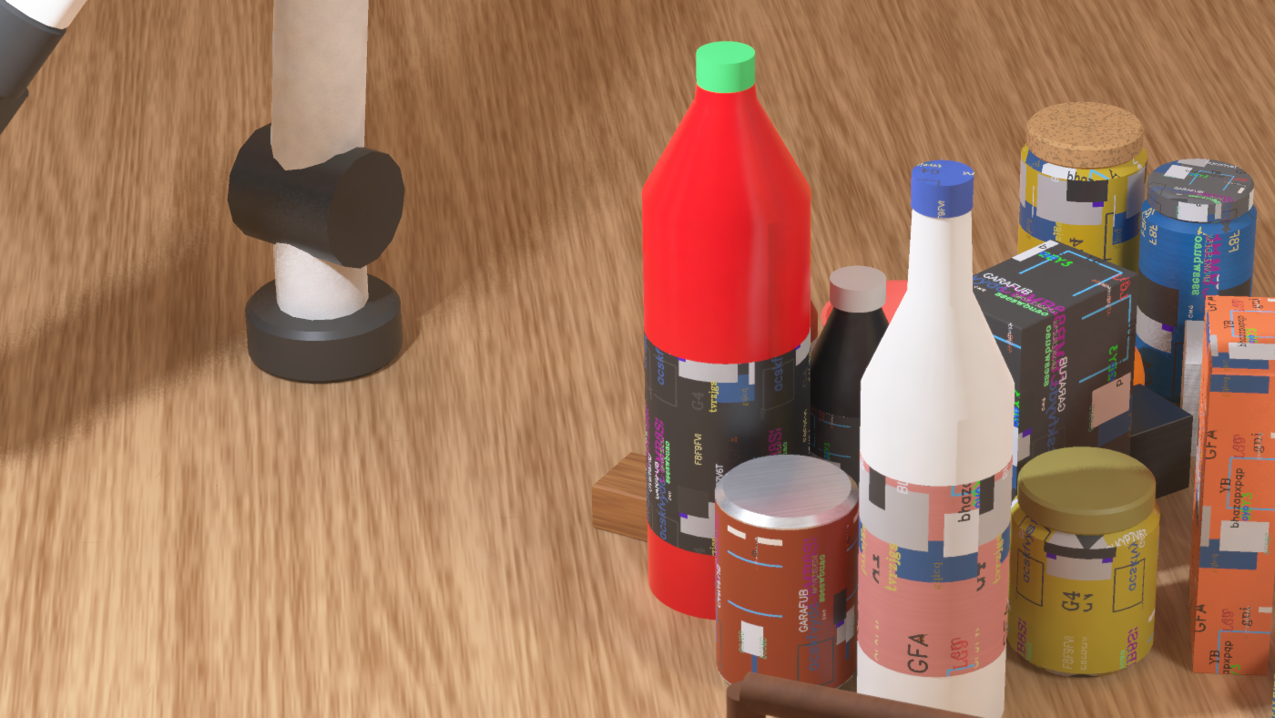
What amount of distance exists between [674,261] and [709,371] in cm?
6.3

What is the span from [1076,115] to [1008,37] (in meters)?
0.506

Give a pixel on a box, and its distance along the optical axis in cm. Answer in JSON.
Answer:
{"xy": [1234, 489], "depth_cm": 192.8}

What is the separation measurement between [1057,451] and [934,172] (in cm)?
22.9

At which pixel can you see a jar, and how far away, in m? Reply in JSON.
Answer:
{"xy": [1189, 258], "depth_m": 2.196}

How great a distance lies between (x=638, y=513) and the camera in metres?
2.104

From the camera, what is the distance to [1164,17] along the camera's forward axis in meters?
2.780

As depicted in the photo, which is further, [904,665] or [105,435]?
[105,435]

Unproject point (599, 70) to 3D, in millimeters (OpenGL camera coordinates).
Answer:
(-27, 206, -2709)

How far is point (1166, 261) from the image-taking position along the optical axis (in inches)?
86.78

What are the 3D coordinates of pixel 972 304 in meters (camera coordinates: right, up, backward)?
(0.163, 0.026, -1.844)

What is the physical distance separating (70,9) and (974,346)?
0.494 metres

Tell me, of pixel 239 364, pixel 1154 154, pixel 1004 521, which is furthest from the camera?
pixel 1154 154

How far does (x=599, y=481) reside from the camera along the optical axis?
6.941 feet

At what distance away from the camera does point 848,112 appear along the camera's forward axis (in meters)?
2.636

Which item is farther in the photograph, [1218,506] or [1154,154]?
[1154,154]

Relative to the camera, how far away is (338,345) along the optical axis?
2.272 metres

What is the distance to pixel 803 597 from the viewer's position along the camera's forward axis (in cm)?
192.9

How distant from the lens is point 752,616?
76.35 inches
